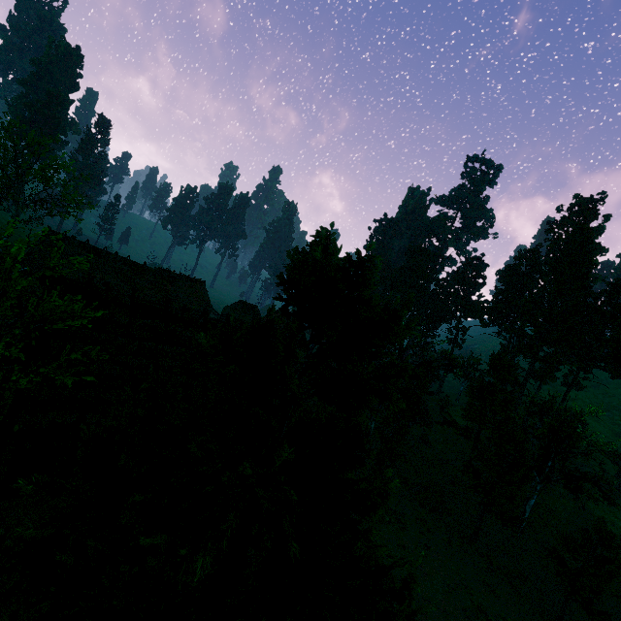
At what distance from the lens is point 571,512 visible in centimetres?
2733

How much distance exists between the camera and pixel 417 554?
60.1ft

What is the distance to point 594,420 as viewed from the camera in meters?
55.4

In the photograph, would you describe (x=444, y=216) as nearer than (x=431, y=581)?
No

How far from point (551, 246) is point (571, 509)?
45.2 metres

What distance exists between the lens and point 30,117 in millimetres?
69000

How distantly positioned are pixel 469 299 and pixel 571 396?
29404 mm

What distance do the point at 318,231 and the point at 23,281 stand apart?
859cm

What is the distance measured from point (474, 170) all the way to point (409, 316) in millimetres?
45731

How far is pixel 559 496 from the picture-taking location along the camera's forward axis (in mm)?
29438

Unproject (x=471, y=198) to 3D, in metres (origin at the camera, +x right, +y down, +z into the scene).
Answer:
(41.05, -28.65, 79.38)

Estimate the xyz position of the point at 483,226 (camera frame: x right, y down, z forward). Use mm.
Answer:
(42219, -20459, 75688)

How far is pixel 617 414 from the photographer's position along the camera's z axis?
188 feet

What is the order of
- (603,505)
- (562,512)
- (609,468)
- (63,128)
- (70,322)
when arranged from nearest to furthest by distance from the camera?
(70,322), (562,512), (603,505), (609,468), (63,128)

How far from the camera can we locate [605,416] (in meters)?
57.2

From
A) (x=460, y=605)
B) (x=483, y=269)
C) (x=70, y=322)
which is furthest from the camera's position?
(x=483, y=269)

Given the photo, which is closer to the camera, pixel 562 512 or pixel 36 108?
pixel 562 512

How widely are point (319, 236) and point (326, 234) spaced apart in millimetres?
323

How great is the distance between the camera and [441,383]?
208ft

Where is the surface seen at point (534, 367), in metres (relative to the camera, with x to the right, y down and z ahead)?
(36.38, 9.23, 50.50)

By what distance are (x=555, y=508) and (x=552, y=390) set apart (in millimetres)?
49277

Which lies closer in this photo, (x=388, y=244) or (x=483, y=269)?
(x=483, y=269)

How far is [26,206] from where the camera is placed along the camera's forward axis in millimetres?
33500
